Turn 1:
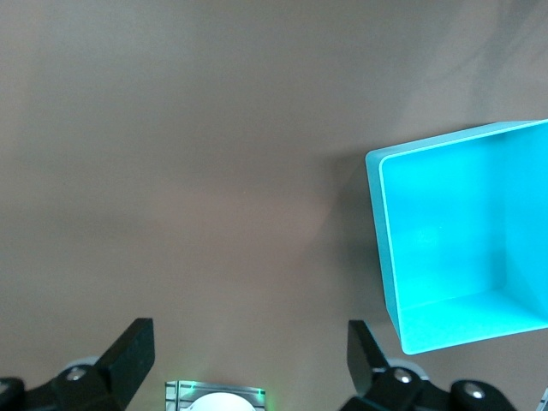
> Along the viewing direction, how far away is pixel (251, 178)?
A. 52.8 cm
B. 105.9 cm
A
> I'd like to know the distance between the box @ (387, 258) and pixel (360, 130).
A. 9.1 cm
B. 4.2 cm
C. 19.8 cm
C
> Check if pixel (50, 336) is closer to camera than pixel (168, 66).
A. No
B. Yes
A
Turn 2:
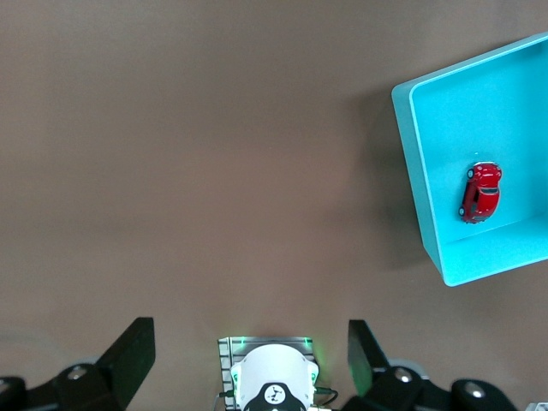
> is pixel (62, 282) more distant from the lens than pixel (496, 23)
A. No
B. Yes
B
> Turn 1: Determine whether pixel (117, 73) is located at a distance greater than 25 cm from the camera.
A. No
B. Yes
B
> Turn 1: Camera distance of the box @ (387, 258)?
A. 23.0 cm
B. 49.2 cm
B
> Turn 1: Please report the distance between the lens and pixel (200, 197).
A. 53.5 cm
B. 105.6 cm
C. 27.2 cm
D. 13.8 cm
A
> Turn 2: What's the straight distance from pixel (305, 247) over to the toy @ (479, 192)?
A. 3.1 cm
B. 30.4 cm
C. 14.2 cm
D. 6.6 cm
B
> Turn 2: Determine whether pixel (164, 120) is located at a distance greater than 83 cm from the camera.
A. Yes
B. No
B
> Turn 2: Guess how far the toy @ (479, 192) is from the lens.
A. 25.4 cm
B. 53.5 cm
B
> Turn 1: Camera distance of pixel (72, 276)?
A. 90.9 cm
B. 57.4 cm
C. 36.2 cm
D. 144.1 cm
B
